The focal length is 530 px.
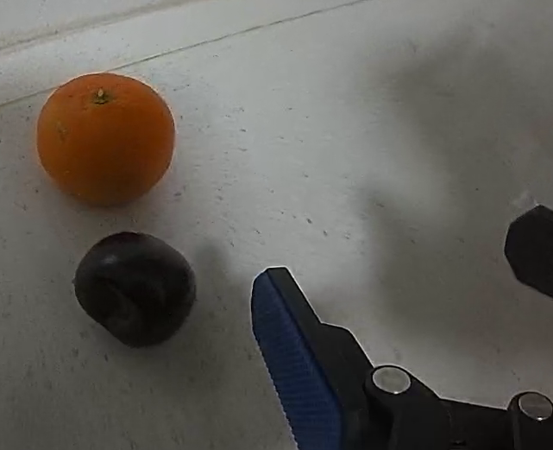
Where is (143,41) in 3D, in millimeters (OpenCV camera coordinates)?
(-53, -75, 203)

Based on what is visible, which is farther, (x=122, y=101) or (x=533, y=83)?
(x=533, y=83)

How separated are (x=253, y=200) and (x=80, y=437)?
0.09m

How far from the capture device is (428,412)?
0.08 m

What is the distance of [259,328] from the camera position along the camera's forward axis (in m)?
0.12

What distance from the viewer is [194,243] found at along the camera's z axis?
162 millimetres

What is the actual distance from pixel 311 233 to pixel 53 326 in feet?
0.29

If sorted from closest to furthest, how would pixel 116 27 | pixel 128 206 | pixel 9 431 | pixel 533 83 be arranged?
pixel 9 431, pixel 128 206, pixel 116 27, pixel 533 83

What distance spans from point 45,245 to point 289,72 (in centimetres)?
12.6

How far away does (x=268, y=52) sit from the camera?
8.77 inches

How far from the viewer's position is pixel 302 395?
93 mm

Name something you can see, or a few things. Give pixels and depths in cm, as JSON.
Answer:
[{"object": "orange", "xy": [104, 149], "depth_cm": 13.8}, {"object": "small dark plum", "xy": [135, 300], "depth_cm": 12.3}]

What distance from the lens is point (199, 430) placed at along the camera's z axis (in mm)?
134

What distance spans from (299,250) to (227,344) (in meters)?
0.04

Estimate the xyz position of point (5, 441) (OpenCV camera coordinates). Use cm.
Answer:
(-6.3, 5.8, 11.5)

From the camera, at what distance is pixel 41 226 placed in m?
0.15

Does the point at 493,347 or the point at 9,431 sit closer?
the point at 9,431

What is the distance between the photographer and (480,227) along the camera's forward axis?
0.20 metres
